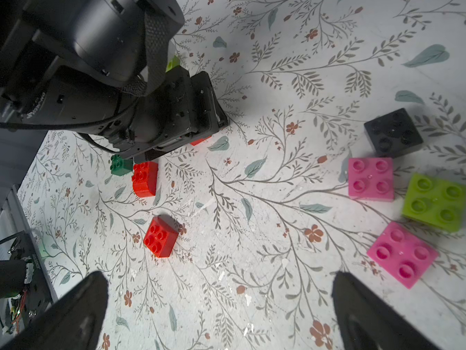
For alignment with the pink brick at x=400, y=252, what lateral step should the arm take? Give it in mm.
129 right
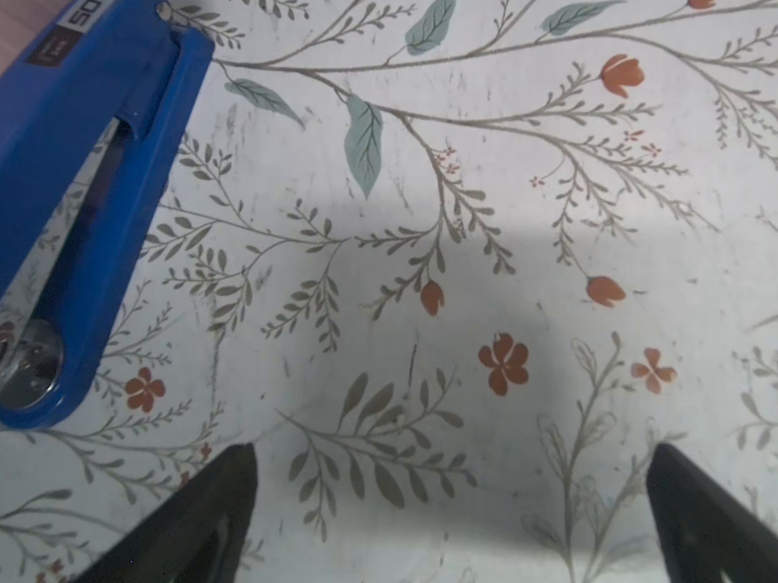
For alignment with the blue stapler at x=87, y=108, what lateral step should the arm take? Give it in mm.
119 left
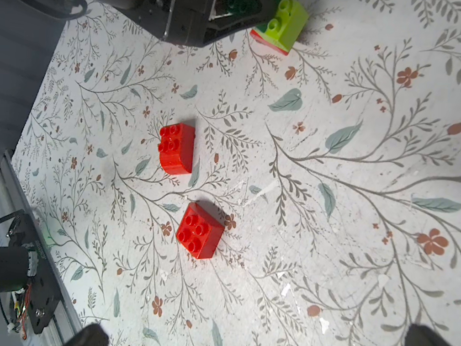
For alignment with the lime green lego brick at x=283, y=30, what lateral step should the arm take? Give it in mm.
17 right
